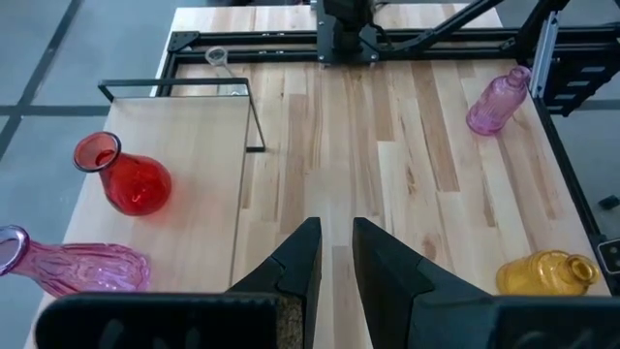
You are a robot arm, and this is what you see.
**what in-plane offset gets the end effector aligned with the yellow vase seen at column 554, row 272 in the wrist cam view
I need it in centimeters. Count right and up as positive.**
[27.8, -17.8]

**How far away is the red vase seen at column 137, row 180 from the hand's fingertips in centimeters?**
29.6

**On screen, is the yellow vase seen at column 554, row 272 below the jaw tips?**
yes

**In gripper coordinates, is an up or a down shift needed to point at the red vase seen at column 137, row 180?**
down

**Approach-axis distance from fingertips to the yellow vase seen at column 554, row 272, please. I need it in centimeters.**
21.4

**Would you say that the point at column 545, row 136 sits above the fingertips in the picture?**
yes

